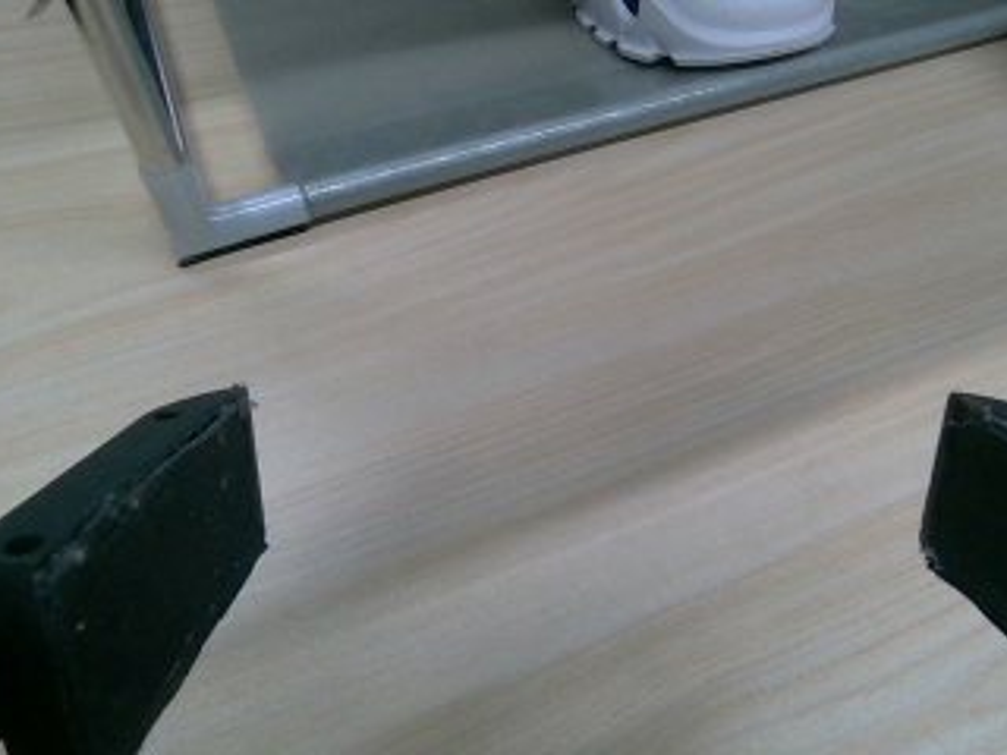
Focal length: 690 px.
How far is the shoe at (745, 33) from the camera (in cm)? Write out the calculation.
Physical size: about 8.0 cm
Edges: (593, 33), (829, 33)
Size in pixels = 829 - 593 = 236 px
Depth = focal length * physical size / size in pixels = 690 * 8.0 / 236 = 23.4 cm
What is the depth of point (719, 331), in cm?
17.8
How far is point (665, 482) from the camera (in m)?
0.15
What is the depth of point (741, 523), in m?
0.15
